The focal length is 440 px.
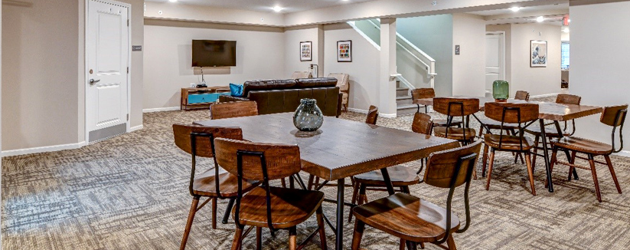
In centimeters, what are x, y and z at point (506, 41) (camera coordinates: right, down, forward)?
(518, -225, 1173)

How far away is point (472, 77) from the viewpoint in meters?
10.4

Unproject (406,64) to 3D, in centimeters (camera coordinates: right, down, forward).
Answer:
(224, -148, 1063)

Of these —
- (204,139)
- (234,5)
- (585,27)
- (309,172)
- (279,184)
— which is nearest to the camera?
(309,172)

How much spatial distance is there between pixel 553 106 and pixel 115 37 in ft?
19.3

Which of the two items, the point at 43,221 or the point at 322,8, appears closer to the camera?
the point at 43,221

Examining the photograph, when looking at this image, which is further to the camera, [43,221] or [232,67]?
[232,67]

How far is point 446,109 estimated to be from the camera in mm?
4091

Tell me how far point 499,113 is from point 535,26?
33.2ft

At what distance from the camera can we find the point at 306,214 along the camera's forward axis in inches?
81.1

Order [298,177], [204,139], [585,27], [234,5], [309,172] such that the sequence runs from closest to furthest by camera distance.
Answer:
[309,172] → [204,139] → [298,177] → [585,27] → [234,5]

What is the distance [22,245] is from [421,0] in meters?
6.63

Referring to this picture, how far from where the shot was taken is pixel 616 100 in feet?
17.1

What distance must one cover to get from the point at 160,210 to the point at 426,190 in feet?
7.32

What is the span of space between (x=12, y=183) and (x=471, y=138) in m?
4.32

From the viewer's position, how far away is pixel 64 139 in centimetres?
582

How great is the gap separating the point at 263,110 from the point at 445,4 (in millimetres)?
3445

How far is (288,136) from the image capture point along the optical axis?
8.46 feet

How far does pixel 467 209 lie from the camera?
1.93m

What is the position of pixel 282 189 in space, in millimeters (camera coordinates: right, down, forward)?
(-172, 348, 2384)

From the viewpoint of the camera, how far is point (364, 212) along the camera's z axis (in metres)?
2.07

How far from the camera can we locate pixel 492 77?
1224cm

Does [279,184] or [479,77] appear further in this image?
[479,77]
